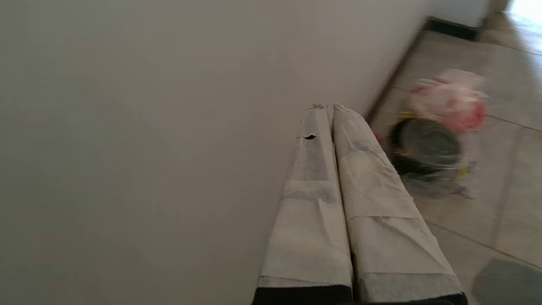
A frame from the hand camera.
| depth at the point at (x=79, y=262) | 315 mm |
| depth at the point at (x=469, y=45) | 1252 mm |
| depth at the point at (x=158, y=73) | 313 mm |
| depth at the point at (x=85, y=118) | 269 mm |
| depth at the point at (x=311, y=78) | 590 mm |
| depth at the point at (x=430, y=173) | 852 mm |
